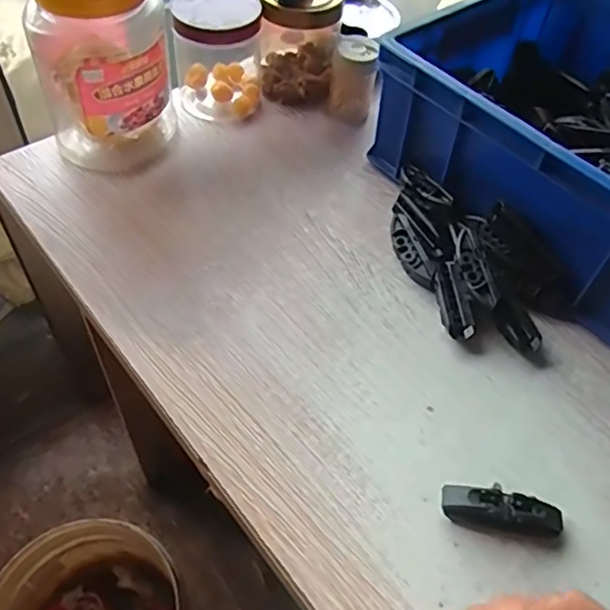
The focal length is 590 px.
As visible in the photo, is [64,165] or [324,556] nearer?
[324,556]

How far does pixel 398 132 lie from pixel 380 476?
29.5 centimetres

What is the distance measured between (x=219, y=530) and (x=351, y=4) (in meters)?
0.885

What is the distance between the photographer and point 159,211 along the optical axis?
52.0 cm

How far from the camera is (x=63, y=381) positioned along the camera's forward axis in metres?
1.171

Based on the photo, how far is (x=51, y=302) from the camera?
1070 millimetres

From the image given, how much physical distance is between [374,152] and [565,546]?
365 mm

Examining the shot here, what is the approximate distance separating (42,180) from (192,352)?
232 millimetres

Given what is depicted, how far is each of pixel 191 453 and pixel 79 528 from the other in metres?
0.573

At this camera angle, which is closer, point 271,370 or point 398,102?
point 271,370

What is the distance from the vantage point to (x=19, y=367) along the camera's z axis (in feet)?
3.821

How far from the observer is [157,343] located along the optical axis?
0.436 meters

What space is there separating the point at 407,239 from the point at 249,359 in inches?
6.57

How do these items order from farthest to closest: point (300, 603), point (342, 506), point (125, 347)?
point (125, 347) > point (342, 506) > point (300, 603)

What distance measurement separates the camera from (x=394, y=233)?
1.633ft

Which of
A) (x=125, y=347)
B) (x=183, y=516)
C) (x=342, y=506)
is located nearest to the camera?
(x=342, y=506)

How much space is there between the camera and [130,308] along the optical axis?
17.88 inches

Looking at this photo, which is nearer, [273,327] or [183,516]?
[273,327]

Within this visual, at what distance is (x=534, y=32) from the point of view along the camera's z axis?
613mm

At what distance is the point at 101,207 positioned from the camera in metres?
0.518

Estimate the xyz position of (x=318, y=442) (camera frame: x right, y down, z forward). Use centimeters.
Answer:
(0.9, 9.2, 40.2)

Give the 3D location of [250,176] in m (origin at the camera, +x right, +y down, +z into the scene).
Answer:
(-0.051, -0.121, 0.550)

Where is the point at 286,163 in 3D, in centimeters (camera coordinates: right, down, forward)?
(-1.8, -13.7, 57.0)
